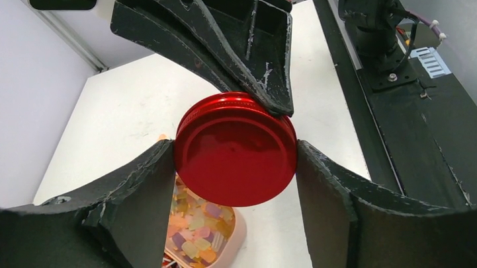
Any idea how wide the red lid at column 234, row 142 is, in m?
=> Somewhere near 0.058m.
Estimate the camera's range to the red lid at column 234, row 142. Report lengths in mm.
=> Close to 137mm.
